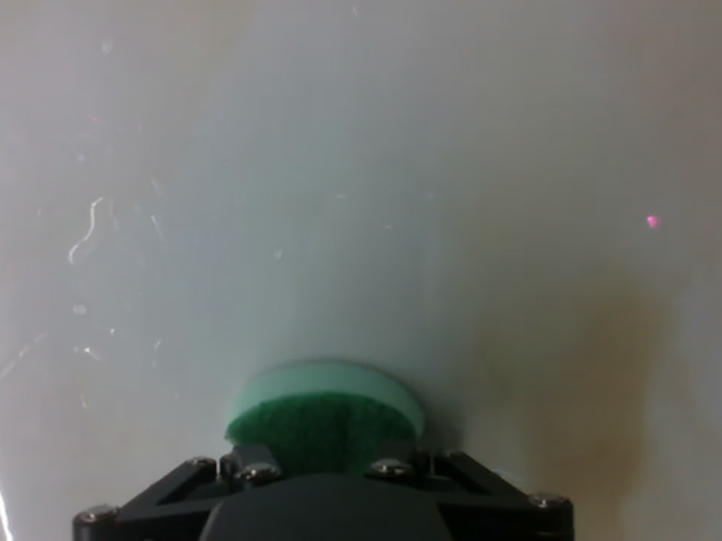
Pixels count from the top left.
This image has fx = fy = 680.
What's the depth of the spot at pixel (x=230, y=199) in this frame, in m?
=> 0.254
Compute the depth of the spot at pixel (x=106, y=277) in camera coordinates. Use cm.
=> 25.9
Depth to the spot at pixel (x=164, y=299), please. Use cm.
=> 26.0
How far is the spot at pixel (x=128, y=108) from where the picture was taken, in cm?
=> 24.8
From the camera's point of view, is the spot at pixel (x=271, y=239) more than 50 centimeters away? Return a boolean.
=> False
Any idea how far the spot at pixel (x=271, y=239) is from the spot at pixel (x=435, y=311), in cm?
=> 6.8
